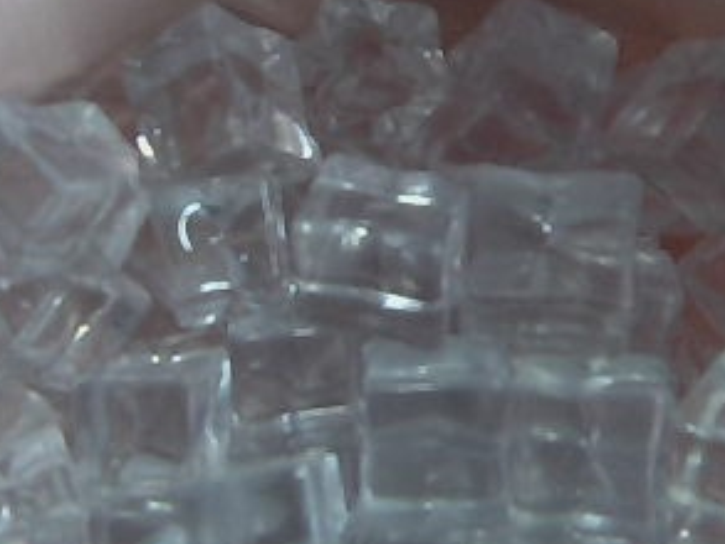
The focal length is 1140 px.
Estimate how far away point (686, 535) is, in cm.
17.1
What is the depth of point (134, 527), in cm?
17.7
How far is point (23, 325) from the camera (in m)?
0.180
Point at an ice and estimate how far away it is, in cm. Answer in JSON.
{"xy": [30, 184], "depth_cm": 16.7}
